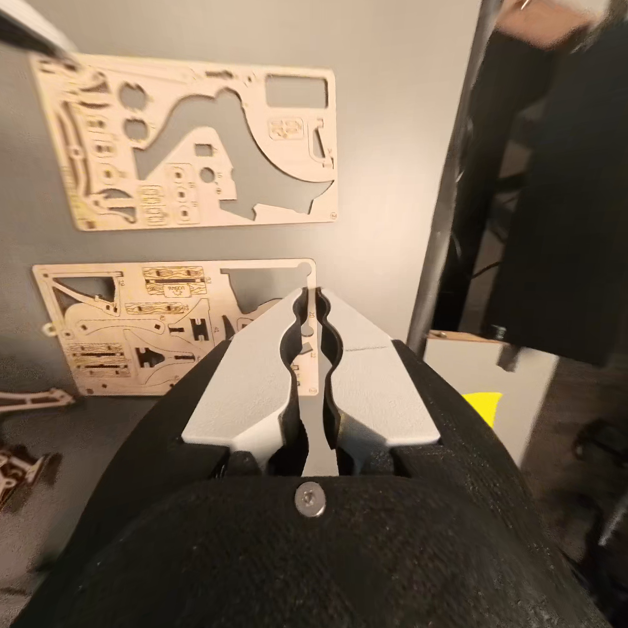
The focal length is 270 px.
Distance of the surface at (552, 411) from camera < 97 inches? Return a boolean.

True

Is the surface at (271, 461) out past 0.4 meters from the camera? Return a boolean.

False

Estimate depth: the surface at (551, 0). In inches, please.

7.5

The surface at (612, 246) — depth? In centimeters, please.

20.6

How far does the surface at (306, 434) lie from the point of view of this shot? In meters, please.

0.234

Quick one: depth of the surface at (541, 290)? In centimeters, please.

23.7

